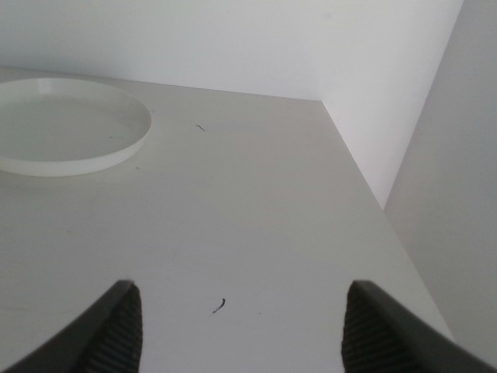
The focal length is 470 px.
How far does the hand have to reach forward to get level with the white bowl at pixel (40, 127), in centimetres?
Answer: About 36.8 cm.
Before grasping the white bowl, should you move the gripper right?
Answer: No.
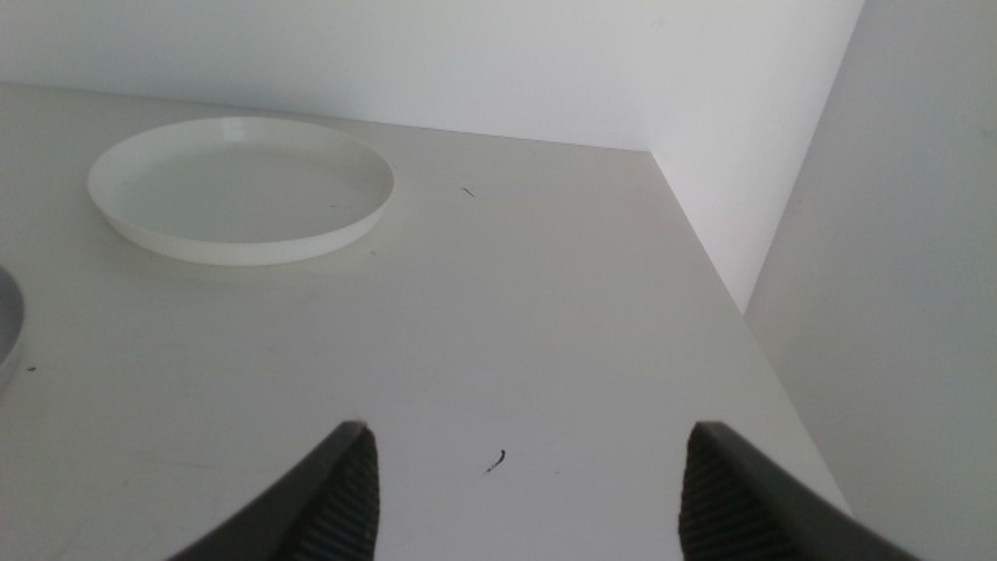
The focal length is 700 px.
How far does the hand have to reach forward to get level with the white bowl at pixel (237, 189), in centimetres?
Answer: About 37.4 cm.
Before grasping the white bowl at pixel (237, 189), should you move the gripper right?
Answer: No.
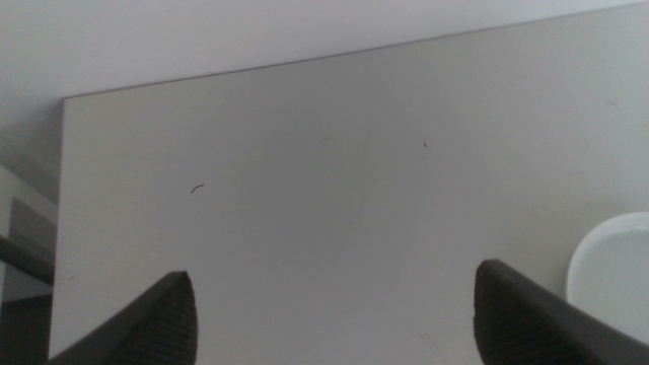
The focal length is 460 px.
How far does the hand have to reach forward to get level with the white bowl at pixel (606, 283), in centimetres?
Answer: About 26.4 cm.
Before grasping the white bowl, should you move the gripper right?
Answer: Yes.
